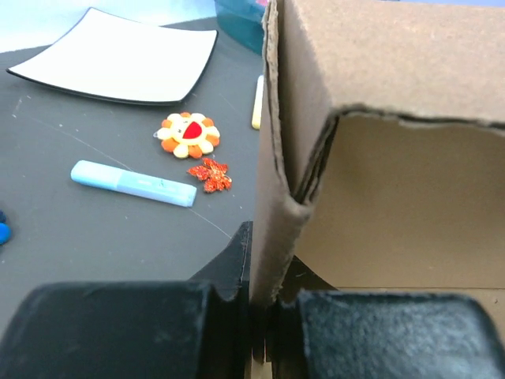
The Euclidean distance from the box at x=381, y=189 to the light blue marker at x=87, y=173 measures 260 millimeters.
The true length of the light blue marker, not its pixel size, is 117 millimeters.
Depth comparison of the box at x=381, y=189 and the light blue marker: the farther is the light blue marker.
